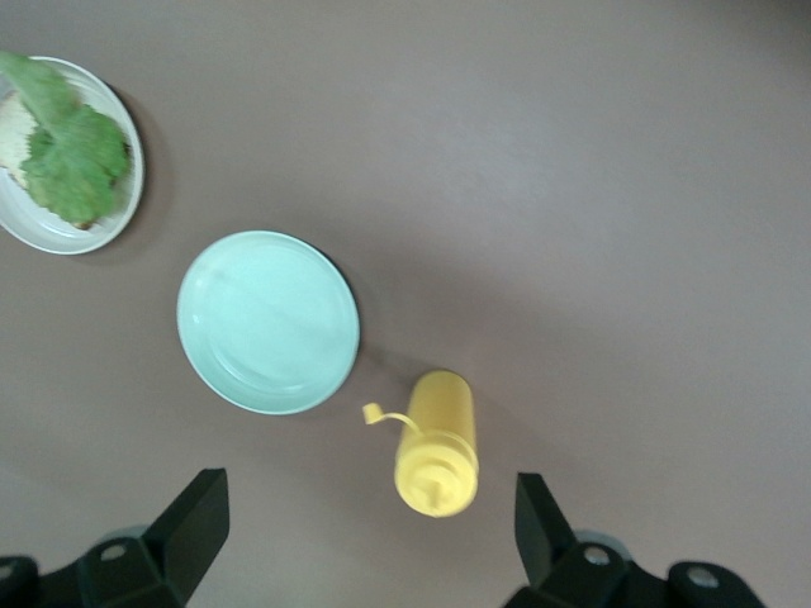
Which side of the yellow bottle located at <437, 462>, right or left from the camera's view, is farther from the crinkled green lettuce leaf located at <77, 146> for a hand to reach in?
right

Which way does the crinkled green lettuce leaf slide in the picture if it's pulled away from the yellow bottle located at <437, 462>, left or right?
left

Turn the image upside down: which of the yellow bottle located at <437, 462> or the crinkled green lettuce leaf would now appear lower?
the crinkled green lettuce leaf

